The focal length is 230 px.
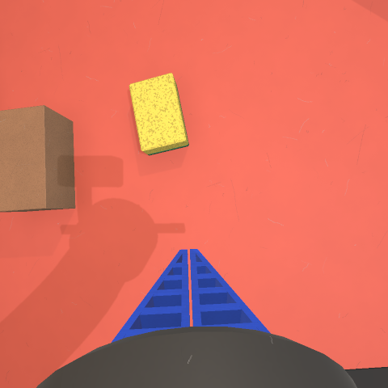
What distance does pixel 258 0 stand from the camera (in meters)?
0.326

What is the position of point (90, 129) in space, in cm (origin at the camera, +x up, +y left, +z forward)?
(9.5, 15.5, 34.6)

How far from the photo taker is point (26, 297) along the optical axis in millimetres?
343

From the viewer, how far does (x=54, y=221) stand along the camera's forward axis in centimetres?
34.5

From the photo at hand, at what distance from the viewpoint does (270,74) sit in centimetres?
31.8

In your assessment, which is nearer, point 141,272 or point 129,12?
point 141,272

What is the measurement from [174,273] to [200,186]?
0.227 m

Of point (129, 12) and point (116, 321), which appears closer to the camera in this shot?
point (116, 321)

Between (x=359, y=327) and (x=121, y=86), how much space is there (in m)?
0.450

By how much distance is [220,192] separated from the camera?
0.317 m

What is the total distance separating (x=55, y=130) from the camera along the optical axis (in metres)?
0.311

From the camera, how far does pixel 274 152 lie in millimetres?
311

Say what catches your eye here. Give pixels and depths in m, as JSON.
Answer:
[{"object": "box", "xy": [30, 160], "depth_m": 0.291}, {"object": "sponge", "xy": [159, 115], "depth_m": 0.303}]

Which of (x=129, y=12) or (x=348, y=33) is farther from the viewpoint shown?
(x=129, y=12)

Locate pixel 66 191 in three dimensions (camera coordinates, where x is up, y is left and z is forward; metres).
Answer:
(0.003, 0.177, 0.324)

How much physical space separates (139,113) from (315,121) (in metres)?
0.232

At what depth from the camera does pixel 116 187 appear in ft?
1.102

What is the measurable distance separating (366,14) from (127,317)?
20.36 inches
